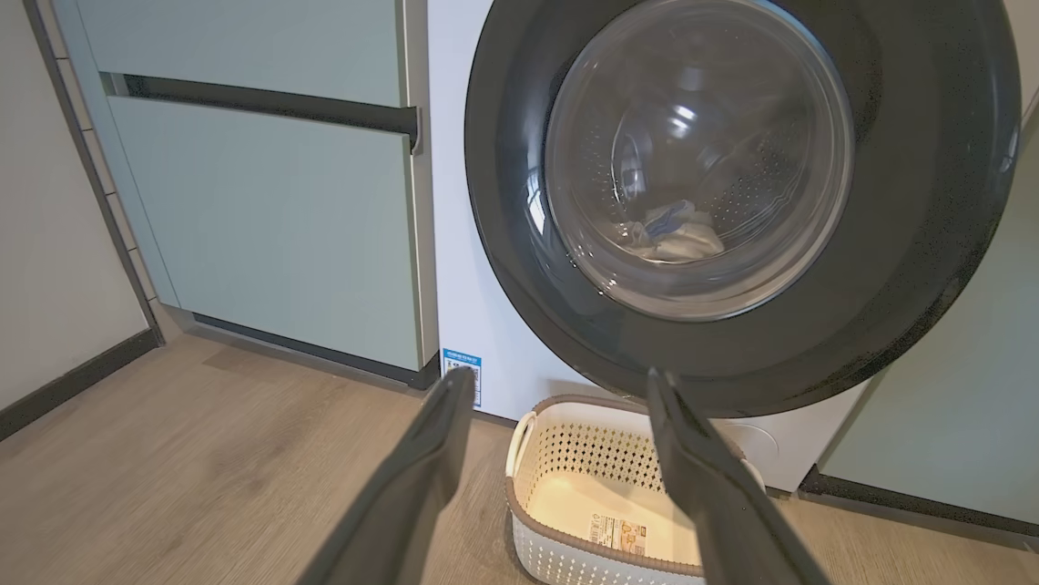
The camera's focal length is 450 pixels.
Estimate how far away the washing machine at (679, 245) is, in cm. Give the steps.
Real span ~ 56.8 cm
Opposite edges: (435, 245), (987, 245)
Span in pixels = 987 - 435 = 552 px
Depth = focal length * real span / span in pixels = 450 * 56.8 / 552 = 46.3 cm
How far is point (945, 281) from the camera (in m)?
0.307
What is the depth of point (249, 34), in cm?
52.1
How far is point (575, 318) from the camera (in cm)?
55.2
